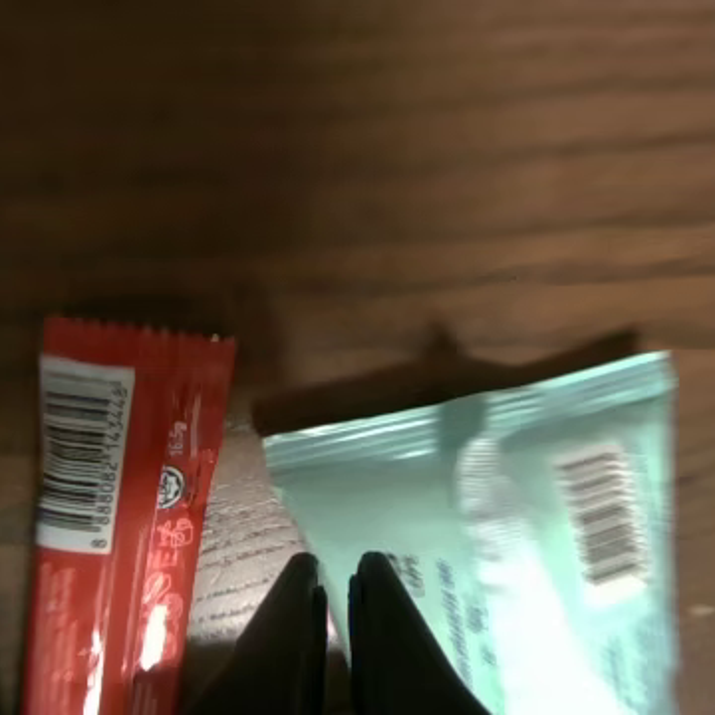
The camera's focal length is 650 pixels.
**Check whether the barcode at [84, 388] measures more than 0.03 meters from side to side. (Y/N)**
N.

**How far is the barcode at [84, 388] from me, looking through this camera in metres? Round it.**
0.11

**Next: overall length of the barcode at [84, 388]. I need it in metres. Round it.**
0.03

**In three-dimensional space, how far apart are the green packet at [503, 485] and the barcode at [84, 388] in metres? Round it.**
0.08

